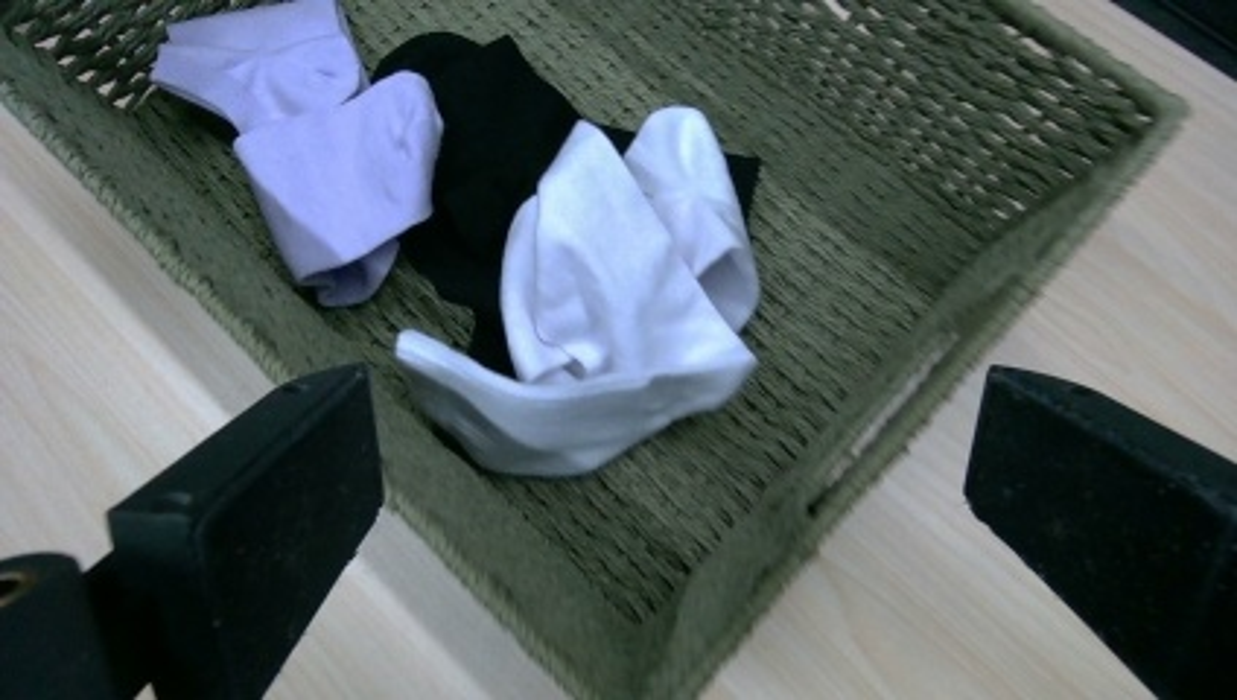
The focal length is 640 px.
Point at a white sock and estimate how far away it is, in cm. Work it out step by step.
Pixel: (336, 161)
Endpoints: (273, 228), (433, 166)
Size in the image = sqrt((433 - 273)^2 + (228 - 166)^2) = 172 px
Actual size: about 7.7 cm
Distance from the camera = focal length * actual size / size in the image = 640 * 7.7 / 172 = 28.7 cm
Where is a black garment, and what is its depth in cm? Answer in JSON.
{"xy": [509, 118], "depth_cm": 30.6}
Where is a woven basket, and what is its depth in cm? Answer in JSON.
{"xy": [952, 132], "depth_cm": 27.4}
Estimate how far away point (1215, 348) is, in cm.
30.4
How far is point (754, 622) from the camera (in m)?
0.168
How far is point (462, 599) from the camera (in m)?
0.282
